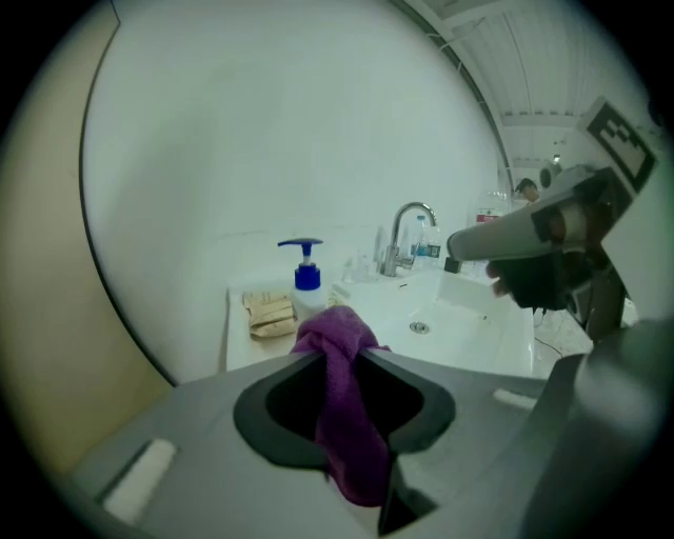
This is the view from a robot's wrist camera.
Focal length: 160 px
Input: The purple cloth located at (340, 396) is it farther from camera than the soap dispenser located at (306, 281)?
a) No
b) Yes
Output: a
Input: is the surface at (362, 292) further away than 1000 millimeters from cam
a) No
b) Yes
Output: a
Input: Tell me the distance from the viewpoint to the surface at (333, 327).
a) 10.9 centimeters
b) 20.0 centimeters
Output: a
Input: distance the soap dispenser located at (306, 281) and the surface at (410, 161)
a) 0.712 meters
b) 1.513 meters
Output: a
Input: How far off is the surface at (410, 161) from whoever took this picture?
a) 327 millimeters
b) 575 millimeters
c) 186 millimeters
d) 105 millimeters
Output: b
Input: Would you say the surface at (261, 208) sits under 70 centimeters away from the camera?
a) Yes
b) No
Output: a
